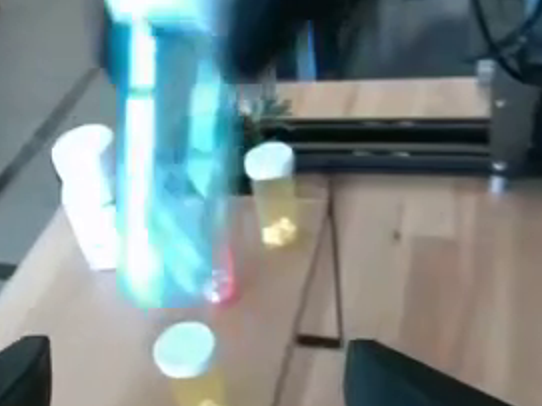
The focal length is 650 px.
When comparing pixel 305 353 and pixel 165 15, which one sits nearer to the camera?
pixel 165 15

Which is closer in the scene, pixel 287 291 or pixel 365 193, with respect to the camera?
pixel 287 291

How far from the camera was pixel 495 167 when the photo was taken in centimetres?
64.2

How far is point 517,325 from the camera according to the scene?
1.715ft

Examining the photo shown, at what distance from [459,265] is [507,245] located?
46 mm

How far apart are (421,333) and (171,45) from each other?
43.5 cm

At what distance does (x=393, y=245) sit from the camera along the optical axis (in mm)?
608

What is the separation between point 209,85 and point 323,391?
1.290ft

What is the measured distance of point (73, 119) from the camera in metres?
2.747

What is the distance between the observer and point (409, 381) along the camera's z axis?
91mm

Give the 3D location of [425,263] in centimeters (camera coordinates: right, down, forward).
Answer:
(12.9, 5.3, 58.5)

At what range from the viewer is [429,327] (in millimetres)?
531

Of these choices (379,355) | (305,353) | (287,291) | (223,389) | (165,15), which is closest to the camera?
(379,355)

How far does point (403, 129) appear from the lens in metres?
0.710

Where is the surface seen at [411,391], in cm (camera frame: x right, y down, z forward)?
(1.8, 2.5, 8.8)

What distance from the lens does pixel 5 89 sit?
3.094 m

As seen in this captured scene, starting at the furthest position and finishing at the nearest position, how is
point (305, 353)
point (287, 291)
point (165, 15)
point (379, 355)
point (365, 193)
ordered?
point (365, 193) → point (305, 353) → point (287, 291) → point (165, 15) → point (379, 355)

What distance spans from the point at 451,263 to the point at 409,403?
511 millimetres

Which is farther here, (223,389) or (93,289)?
(93,289)

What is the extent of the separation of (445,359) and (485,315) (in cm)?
5.4

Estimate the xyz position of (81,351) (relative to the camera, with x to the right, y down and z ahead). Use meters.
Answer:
(-0.109, 0.085, 0.355)

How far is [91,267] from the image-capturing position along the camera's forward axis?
41.1 centimetres

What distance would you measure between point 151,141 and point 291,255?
26.6 centimetres
